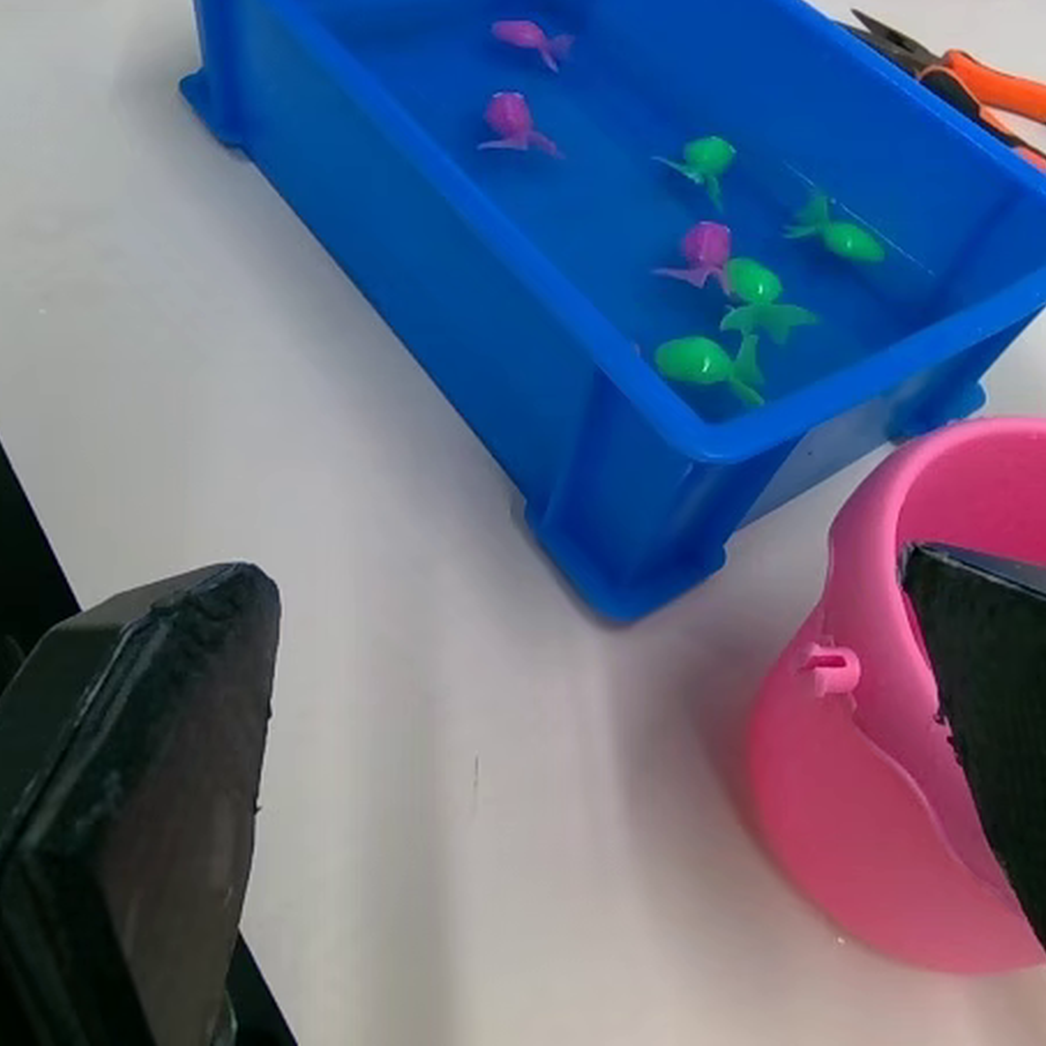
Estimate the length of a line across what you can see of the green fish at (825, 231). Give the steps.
Physical size ≈ 3.3 cm
Edge pixels: (801, 212), (865, 262)
Size in the image = √((865 - 801)² + (262 - 212)²) = 81 px
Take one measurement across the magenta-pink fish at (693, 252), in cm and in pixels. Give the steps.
Physical size ≈ 2.3 cm
Edge pixels: (691, 282), (696, 224)
Size in the image = √((696 - 691)² + (282 - 224)²) = 58 px
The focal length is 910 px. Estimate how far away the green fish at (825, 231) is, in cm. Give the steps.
Depth = focal length × physical size / size in the image = 910 × 3.3 / 81 = 37.1 cm
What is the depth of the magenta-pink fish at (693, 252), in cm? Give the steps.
Depth = focal length × physical size / size in the image = 910 × 2.3 / 58 = 36.1 cm
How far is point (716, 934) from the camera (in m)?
0.220
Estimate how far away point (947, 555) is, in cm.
9.4
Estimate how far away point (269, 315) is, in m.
0.312
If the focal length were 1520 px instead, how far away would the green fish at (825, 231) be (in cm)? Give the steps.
Depth = focal length × physical size / size in the image = 1520 × 3.3 / 81 = 61.9 cm
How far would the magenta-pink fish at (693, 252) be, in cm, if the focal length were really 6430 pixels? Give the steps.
Depth = focal length × physical size / size in the image = 6430 × 2.3 / 58 = 255.0 cm
